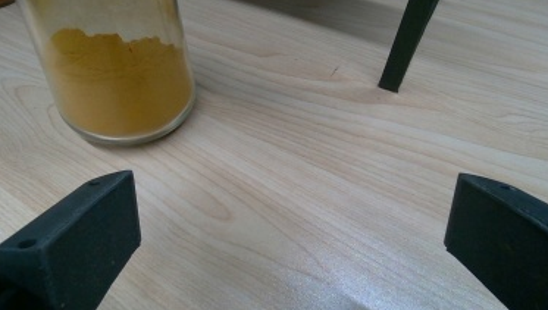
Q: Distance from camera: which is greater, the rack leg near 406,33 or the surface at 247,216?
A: That would be the rack leg near 406,33.
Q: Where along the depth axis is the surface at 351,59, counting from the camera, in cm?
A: Maybe 19.1cm.
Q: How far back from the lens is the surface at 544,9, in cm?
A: It's roughly 26.7cm from the lens.
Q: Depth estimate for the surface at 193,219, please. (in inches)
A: 4.5in from the camera.
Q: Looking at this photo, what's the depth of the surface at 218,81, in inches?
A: Depth: 6.6in.
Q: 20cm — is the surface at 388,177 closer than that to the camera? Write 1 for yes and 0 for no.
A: 1
